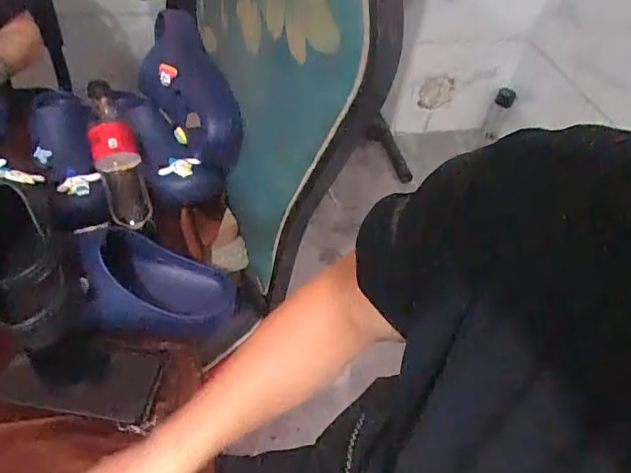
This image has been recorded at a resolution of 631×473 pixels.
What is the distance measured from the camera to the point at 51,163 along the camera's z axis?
70.5cm

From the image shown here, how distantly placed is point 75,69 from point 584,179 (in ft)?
7.18

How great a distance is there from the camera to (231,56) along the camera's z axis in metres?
0.72

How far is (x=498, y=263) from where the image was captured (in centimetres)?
27.1

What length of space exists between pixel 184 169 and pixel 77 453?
39.2 cm

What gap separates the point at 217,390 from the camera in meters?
0.41

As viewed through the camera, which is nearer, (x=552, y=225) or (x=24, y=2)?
(x=552, y=225)

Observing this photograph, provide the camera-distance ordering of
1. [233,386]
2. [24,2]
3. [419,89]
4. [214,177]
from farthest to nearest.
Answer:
[419,89], [24,2], [214,177], [233,386]

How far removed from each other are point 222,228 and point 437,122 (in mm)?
1584

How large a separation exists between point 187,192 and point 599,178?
1.971 ft

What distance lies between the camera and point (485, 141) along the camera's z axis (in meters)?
2.42

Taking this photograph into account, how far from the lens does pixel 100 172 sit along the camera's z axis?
0.70 m

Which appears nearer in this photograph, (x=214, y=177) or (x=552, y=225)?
(x=552, y=225)

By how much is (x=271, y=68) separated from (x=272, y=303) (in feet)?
1.28

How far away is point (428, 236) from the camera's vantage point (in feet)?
0.95

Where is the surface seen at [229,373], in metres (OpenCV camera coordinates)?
(-0.072, 0.115, 0.416)

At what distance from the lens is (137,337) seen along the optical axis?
0.59 metres

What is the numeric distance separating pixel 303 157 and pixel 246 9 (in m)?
0.36

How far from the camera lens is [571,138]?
0.795ft

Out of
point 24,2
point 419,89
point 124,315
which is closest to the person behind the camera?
point 124,315

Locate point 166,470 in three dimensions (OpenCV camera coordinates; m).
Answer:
(-0.119, 0.187, 0.396)

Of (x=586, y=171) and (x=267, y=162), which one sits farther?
(x=267, y=162)

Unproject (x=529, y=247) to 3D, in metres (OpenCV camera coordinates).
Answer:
(0.113, 0.006, 0.262)
